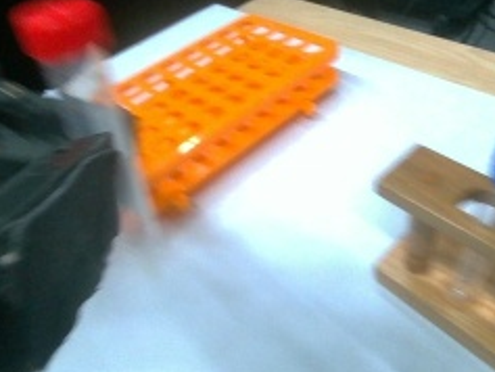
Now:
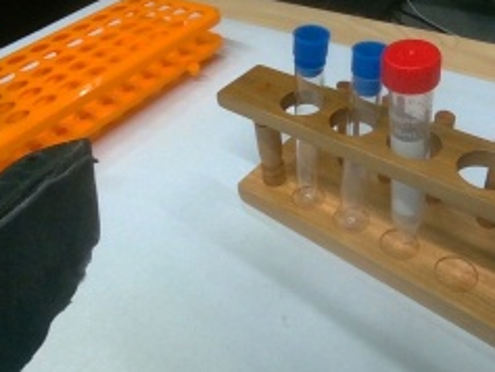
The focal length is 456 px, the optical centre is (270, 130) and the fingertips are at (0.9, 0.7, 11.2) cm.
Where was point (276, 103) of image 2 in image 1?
[448, 203]
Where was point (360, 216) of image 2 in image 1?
out of view
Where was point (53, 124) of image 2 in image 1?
[171, 169]
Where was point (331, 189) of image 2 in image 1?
out of view
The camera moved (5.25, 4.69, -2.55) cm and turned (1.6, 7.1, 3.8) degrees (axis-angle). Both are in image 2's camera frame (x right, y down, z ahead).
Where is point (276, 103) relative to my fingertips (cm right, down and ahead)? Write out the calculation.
Same point in image 1: (448, 203)
Lens distortion: small
With the camera's turn undone = (448, 203) rotated by (-1.6, -7.1, -3.8) degrees = (391, 203)
Disparity in x = 391 - 276 = 115 px
Pixels from centre = 391 - 270 = 121 px
Depth = (focal length * move right - pixels from centre * move ahead) / disparity = (456 * 5.25 - 121 * (-2.55)) / 115 = (2394 - (-308.55)) / 115 = 2702.55 / 115 = 23.5 cm
Right of the camera = (x - centre x) * depth / focal length = (276 - 270) * 23.5 / 456 = 0.3 cm
Down from the camera = (y - centre y) * depth / focal length = (103 - 130) * 23.5 / 456 = -1.4 cm
From the fingertips = (right, down, depth) - fingertips = (0.3, -1.4, 23.5) - (0.9, 0.7, 11.2) = (-0.6, -2.1, 12.3) cm
Would the fingertips close on that exact spot? no
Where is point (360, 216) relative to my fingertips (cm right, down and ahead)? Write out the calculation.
Same point in image 1: out of view, so can't triangulate
Depth: about 24.6 cm
Right of the camera = (x - centre x) * depth / focal length = (360 - 270) * 24.6 / 456 = 4.9 cm
Down from the camera = (y - centre y) * depth / focal length = (216 - 130) * 24.6 / 456 = 4.6 cm
From the fingertips = (right, down, depth) - fingertips = (4.9, 4.6, 24.6) - (0.9, 0.7, 11.2) = (4.0, 3.9, 13.4) cm
Would the fingertips close on that exact spot? no
